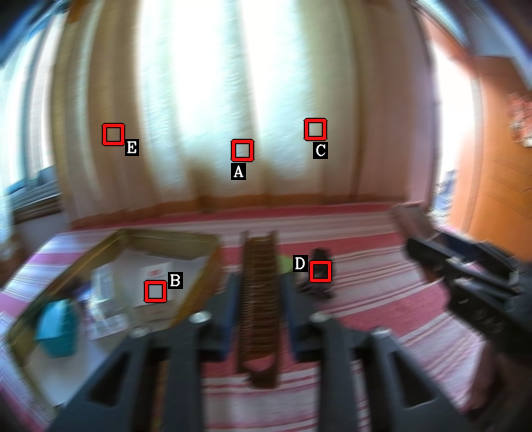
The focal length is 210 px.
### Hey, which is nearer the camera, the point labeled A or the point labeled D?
point labeled D

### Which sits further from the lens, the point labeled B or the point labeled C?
point labeled C

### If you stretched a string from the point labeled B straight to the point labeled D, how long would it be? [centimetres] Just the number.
18.0

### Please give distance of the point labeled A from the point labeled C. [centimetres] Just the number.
17.7

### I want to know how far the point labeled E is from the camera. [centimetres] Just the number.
33.0

